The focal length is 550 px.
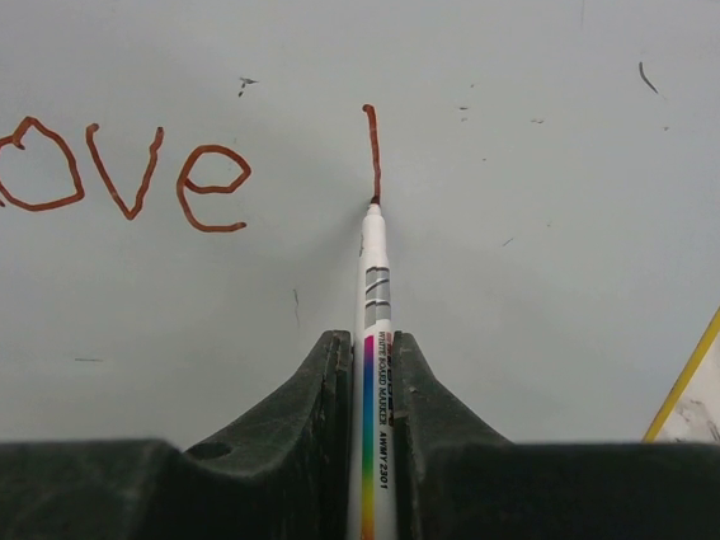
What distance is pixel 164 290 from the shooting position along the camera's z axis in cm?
21.8

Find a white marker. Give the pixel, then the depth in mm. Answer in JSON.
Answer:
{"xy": [375, 333], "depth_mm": 140}

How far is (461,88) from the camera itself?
179mm

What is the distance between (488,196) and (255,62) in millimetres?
92

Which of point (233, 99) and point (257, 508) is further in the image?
point (233, 99)

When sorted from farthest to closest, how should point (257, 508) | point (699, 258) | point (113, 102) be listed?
point (699, 258)
point (113, 102)
point (257, 508)

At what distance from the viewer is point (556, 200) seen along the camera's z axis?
0.202 meters

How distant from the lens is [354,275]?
0.217 meters

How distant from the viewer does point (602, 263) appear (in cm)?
21.9

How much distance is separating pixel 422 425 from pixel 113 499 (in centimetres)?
5.7

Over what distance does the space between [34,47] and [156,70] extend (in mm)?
35

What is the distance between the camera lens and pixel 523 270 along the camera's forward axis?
8.61 inches

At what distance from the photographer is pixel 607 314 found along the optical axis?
234 millimetres

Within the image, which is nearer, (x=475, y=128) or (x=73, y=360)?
(x=475, y=128)

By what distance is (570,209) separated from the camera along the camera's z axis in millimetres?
205

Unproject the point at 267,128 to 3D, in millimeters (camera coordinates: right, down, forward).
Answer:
(-30, -47, 184)

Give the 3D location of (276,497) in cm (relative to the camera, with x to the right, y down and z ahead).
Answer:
(-0.8, 2.1, 5.2)

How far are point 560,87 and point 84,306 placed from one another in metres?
0.194
